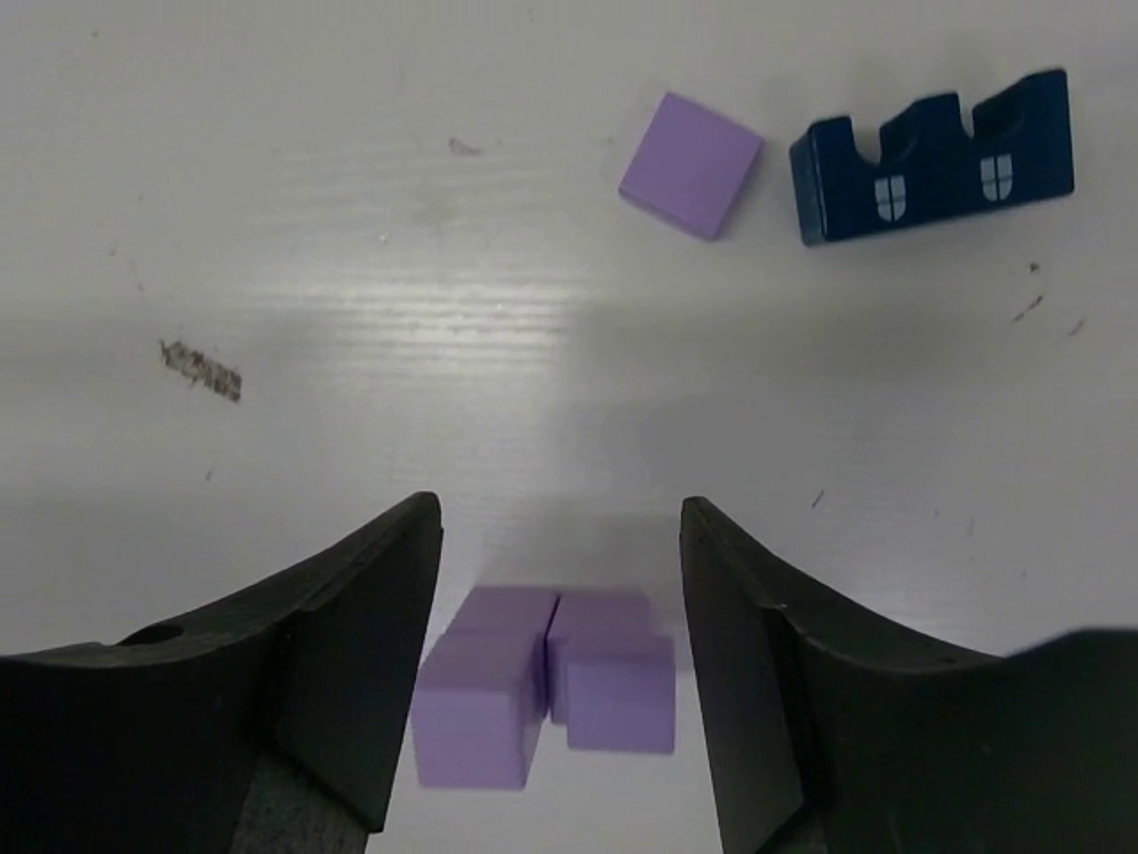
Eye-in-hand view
From the lens, the small dark scuff at (196,365) is about twenty-three centimetres away.
A grasp on the light-purple block at (694,161) requires a jaw opening of about three centimetres.
From the viewpoint of this photo, the dark blue notched block at (937,173) is seventeen centimetres away.
Looking through the camera, the light-purple block at (694,161) is about nineteen centimetres away.
